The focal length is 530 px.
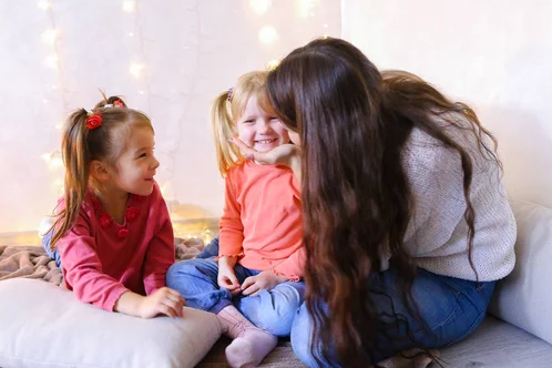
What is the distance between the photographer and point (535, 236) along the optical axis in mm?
1120

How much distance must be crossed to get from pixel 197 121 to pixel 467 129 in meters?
1.35

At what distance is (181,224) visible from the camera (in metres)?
2.22

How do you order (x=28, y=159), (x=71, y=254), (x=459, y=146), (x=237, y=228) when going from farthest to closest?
(x=28, y=159), (x=237, y=228), (x=71, y=254), (x=459, y=146)

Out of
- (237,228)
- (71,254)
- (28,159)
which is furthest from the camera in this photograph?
(28,159)

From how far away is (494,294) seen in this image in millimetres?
1212

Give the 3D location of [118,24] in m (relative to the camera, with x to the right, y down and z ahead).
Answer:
(-0.61, -0.61, 2.00)

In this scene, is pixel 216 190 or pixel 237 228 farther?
pixel 216 190

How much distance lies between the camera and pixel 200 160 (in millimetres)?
2189

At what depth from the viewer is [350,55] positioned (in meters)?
0.87

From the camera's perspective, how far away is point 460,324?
3.57ft

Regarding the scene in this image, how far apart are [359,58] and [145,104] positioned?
1.38 m

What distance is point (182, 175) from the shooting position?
2187mm

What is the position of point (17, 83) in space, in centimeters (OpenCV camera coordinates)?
(-98, -38, 197)

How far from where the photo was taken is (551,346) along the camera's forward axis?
3.63ft

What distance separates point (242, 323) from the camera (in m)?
1.18

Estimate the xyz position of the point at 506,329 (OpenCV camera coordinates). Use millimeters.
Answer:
(510, 323, 1184)

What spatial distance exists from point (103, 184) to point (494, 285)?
0.94m

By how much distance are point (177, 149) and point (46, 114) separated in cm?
52

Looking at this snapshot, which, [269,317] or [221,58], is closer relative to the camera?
[269,317]

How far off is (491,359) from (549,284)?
0.62ft

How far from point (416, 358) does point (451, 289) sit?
0.52ft

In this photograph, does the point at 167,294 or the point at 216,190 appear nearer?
the point at 167,294
